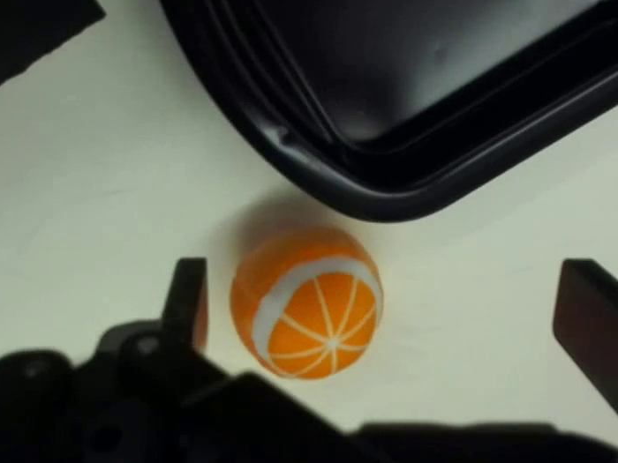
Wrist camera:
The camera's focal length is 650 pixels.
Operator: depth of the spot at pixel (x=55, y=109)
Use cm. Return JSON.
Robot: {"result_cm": 22.3}
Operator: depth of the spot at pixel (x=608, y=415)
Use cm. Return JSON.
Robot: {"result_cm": 30.8}
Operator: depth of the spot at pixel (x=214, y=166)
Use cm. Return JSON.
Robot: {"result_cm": 23.9}
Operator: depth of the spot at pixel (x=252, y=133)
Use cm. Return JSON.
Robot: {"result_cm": 20.7}
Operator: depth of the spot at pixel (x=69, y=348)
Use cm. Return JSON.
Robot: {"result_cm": 26.2}
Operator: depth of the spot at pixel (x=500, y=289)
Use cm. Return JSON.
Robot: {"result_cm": 27.6}
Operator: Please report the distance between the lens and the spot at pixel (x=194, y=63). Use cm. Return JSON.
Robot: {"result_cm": 19.7}
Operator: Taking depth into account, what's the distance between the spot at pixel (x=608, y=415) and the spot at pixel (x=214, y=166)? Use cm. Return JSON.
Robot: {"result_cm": 21.2}
